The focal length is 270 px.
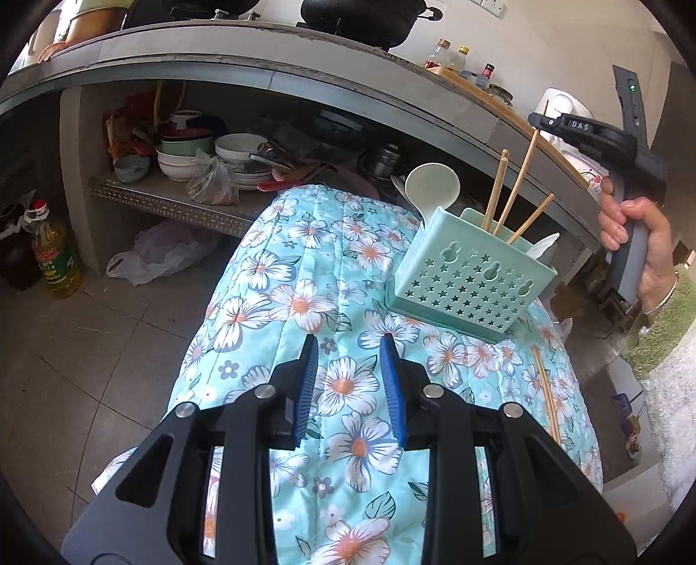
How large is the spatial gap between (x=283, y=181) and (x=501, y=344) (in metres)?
0.499

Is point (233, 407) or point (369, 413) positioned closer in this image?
point (233, 407)

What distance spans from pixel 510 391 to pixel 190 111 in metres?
1.238

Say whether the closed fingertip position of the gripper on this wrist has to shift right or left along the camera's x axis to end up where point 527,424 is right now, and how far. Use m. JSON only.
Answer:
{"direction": "right", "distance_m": 0.051}

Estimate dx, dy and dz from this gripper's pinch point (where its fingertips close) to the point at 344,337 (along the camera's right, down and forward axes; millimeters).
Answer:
(-5, 27, 132)

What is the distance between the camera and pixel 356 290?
315 mm

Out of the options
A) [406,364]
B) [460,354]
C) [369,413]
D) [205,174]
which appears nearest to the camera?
[406,364]

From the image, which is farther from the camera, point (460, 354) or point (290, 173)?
point (290, 173)

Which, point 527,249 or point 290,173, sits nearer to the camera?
point 527,249

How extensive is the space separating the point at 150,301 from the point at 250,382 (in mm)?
754

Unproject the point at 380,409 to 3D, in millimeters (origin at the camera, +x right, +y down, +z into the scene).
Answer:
(27, 119, 217)

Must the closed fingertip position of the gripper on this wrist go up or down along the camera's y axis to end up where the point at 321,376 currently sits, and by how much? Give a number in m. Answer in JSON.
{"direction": "down", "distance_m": 0.055}

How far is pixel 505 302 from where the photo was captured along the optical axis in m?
0.302

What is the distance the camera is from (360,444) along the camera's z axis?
187 mm

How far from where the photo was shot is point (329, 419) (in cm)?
19.5

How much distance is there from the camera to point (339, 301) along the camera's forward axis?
0.291 m

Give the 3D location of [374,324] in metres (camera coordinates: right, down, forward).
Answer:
(0.028, 0.054, 0.293)

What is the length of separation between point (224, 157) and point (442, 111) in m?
0.515

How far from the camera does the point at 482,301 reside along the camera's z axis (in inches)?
12.08

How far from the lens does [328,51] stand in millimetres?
289

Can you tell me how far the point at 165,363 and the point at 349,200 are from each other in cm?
65.5

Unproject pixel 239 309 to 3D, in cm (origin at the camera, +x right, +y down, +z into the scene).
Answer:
(-11.0, 3.3, 25.0)

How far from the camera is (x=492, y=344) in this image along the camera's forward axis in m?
0.329

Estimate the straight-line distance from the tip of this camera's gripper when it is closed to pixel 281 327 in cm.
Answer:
12.9

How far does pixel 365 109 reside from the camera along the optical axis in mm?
381

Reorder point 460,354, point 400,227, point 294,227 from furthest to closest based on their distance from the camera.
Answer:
point 400,227 → point 294,227 → point 460,354

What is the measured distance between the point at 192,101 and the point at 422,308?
1115 mm
